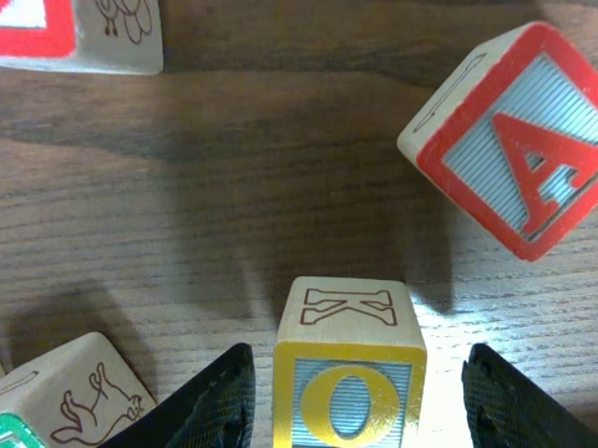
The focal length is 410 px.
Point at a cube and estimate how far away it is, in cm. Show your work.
Location: (349, 352)
Endpoints: (274, 362), (425, 362)
Size in the image = 425 - 274 = 151 px
True size ≈ 2.9 cm
Distance from the camera = focal length × true size / size in the image = 410 × 2.9 / 151 = 7.9 cm
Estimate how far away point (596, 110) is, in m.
0.064
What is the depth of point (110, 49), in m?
0.069
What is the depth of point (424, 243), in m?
0.103
